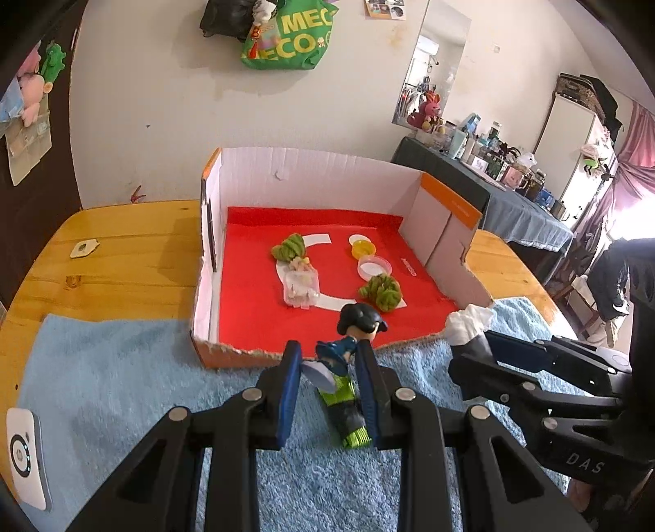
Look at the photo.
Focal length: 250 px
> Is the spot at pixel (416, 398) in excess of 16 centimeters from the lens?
no
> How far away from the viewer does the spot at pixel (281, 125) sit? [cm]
98.8 centimeters
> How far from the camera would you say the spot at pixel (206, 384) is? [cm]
16.3 centimeters
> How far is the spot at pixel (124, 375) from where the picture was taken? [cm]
14.3 centimeters
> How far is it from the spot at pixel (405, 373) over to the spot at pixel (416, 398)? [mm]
139 millimeters
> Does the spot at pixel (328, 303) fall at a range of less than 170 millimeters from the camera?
no
